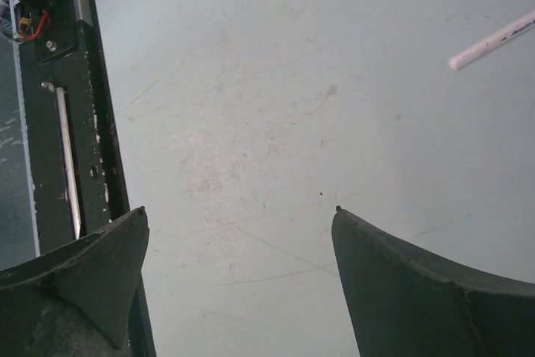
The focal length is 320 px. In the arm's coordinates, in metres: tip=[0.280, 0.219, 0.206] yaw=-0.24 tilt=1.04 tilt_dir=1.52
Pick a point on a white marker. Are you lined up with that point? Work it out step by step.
White marker: pixel (475, 50)
Going straight down, the gripper lands at: (294, 215)
Gap right in the image ≈ 0.173 m
Gap up in the image ≈ 0.155 m
Image right, in the arm's axes = (cos(yaw), sin(yaw)) = (cos(-0.24), sin(-0.24)) = (0.971, -0.238)
Image up, in the arm's axes = (-sin(yaw), cos(yaw)) = (0.238, 0.971)
Move = gap right × image right + gap up × image up = 0.173 × (0.971, -0.238) + 0.155 × (0.238, 0.971) = (0.205, 0.109) m
New position = tip + move = (0.280, 0.219) + (0.205, 0.109) = (0.485, 0.328) m
Distance to move = √(0.205² + 0.109²) = 0.232 m
Lined up (within 0.02 m)? 0.232 ≥ 0.02, so no
